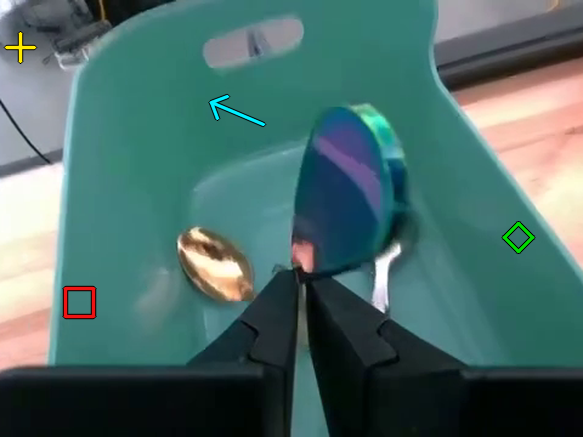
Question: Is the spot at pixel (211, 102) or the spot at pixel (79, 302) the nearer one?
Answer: the spot at pixel (79, 302)

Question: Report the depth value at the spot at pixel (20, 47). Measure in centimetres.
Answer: roughly 201.8 centimeters

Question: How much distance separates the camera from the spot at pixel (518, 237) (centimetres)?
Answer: roughly 18.1 centimeters

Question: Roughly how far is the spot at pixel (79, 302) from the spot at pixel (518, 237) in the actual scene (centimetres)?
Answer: roughly 18.2 centimeters

